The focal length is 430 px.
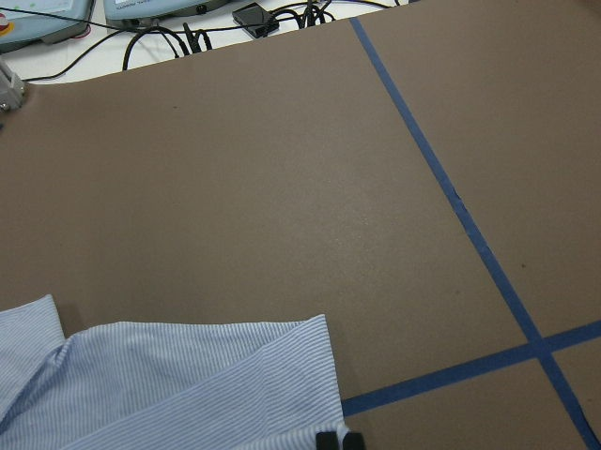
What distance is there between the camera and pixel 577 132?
1.258ft

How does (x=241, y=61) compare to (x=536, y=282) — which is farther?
(x=241, y=61)

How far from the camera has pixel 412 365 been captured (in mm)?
287

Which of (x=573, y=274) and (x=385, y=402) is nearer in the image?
(x=385, y=402)

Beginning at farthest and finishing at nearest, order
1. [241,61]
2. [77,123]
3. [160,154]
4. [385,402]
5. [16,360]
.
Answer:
[241,61] > [77,123] > [160,154] > [16,360] > [385,402]

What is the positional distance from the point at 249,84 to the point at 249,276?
0.724ft

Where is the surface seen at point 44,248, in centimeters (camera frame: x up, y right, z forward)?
(-2.1, -21.3, 35.9)

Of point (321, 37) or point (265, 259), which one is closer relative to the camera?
point (265, 259)

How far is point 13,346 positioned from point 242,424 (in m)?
0.179

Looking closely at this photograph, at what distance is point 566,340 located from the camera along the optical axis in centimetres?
28.8

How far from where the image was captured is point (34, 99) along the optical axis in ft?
1.521

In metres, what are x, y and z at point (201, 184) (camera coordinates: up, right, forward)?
(0.035, -0.089, 0.384)

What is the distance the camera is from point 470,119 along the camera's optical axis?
402 millimetres

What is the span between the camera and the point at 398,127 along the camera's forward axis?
403 millimetres

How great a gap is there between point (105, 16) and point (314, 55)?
18.36 inches

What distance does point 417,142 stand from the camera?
391 millimetres

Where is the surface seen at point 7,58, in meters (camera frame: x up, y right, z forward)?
(0.266, -0.474, 0.695)

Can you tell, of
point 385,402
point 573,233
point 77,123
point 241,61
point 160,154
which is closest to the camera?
point 385,402

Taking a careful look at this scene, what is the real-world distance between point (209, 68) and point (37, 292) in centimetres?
27.9

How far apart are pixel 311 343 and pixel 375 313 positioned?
52mm

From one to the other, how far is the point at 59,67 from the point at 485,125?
628 mm

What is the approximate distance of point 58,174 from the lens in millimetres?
402

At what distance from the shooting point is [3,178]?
404mm
